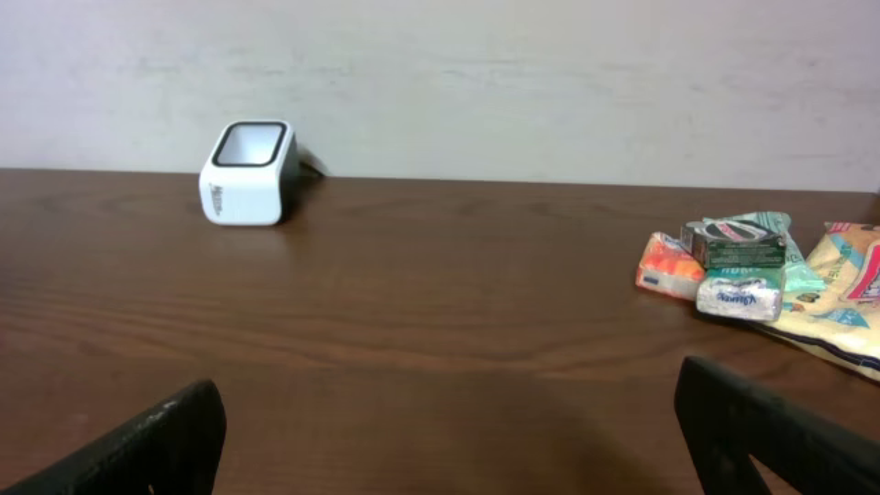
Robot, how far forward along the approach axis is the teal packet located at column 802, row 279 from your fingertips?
Around 0.254 m forward.
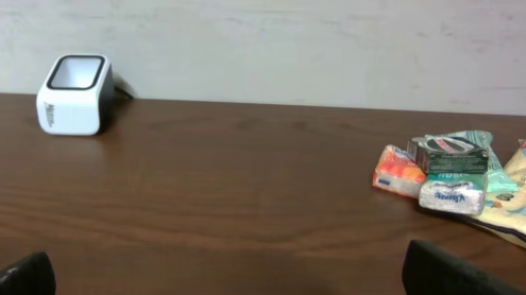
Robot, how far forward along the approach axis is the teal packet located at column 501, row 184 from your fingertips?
Around 0.251 m forward.
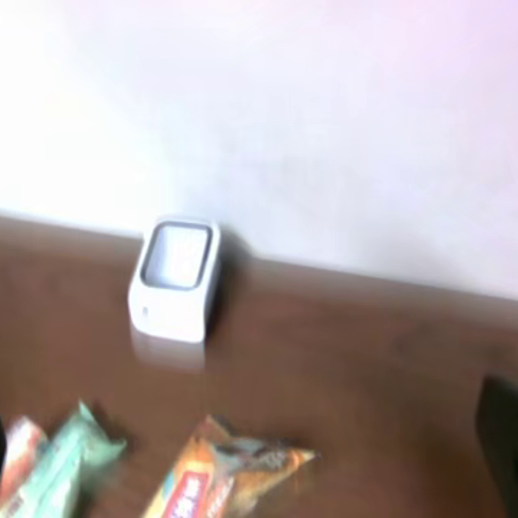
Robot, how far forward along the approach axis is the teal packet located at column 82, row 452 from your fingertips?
Around 0.213 m forward.
